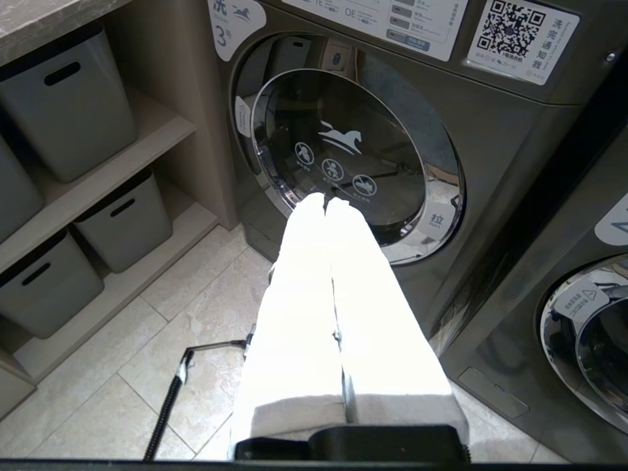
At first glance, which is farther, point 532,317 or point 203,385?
point 203,385

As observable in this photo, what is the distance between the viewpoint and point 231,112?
97.0 centimetres

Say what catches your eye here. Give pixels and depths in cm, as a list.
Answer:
- closed round door (350, 157): 84.7 cm

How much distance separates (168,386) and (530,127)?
3.508 feet

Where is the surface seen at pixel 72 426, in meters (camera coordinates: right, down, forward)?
(-0.646, 0.511, 1.092)

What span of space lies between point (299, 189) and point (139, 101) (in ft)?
1.795

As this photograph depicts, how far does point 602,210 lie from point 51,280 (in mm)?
1155

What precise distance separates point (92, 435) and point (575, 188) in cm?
121.4

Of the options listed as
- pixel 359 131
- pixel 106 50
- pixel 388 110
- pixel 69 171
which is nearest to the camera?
pixel 388 110

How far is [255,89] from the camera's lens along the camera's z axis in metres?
0.868

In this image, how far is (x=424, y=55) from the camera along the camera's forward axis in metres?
0.593

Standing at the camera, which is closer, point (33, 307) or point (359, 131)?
point (359, 131)

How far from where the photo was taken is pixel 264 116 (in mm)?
922

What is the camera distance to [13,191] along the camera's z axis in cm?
83.4

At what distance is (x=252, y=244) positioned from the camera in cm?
141.6

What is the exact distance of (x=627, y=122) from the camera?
54.0cm

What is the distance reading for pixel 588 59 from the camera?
508mm

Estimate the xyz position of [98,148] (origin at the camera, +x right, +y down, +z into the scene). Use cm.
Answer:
(-50.8, -20.5, 97.7)
